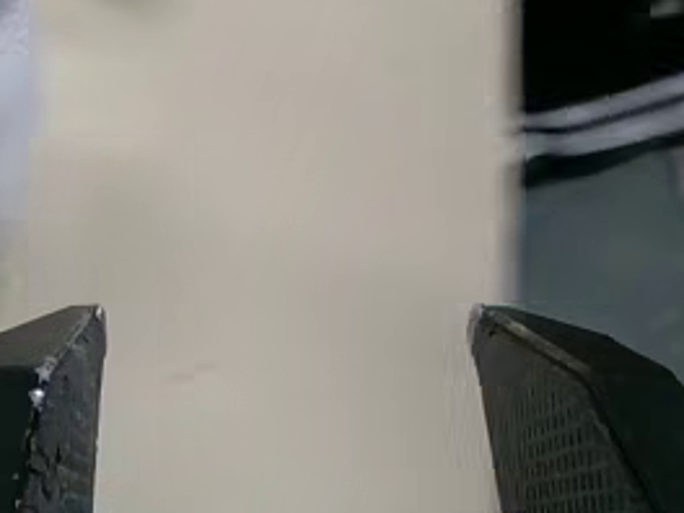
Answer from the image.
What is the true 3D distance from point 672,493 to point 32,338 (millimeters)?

62

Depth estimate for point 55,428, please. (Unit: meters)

0.083

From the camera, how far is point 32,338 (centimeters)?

10.2

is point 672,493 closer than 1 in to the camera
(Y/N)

N

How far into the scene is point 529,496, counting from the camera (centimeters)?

9.1

